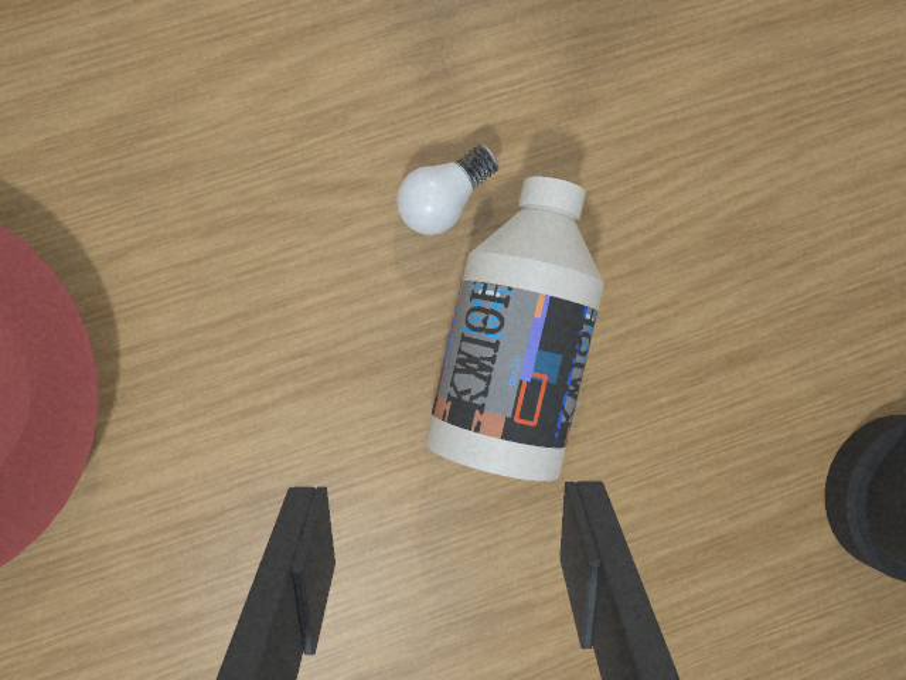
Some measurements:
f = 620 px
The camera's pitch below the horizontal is 84°.
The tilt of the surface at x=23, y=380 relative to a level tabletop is 2°.
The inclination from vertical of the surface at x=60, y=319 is 58°.
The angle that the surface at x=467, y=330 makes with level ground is 57°.
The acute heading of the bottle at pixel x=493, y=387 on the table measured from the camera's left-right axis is 77°.
